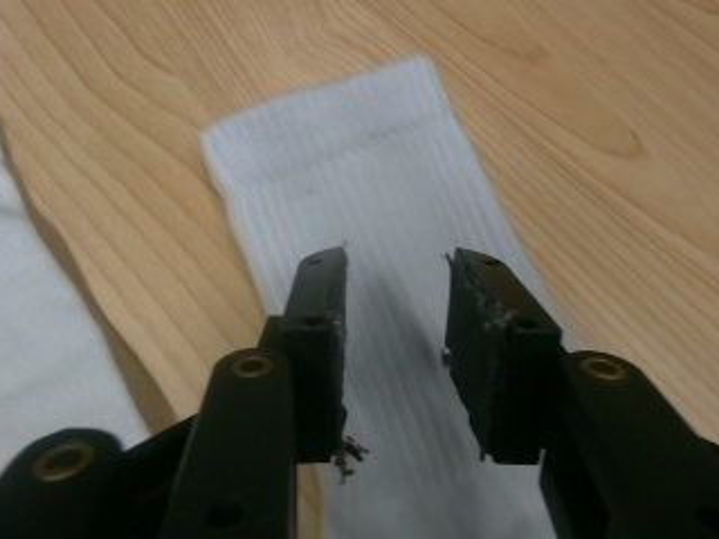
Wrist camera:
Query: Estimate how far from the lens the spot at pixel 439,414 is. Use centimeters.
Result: 10.1 cm.
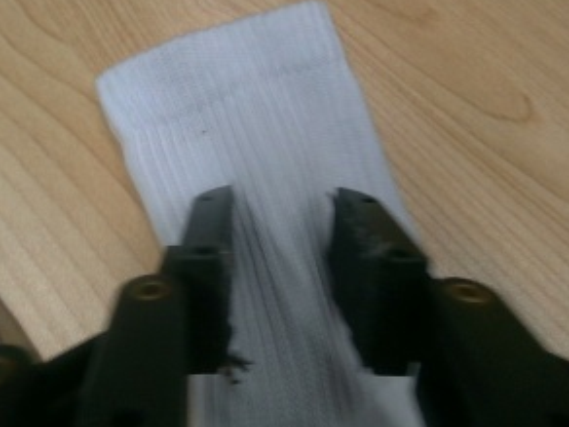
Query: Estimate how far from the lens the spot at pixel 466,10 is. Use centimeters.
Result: 13.9 cm.
